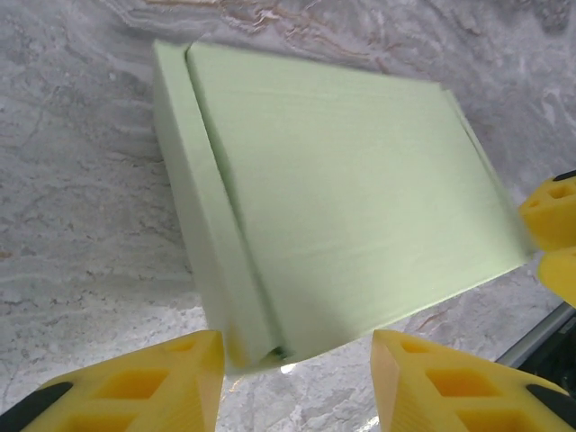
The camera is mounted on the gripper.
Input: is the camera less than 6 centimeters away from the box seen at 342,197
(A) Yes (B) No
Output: B
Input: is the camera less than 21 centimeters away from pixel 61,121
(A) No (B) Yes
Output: B
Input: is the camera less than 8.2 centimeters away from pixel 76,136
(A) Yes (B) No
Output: B
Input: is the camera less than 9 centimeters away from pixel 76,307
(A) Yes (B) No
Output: B
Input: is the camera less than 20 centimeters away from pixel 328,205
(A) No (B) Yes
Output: B
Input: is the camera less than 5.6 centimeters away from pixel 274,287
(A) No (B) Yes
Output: A
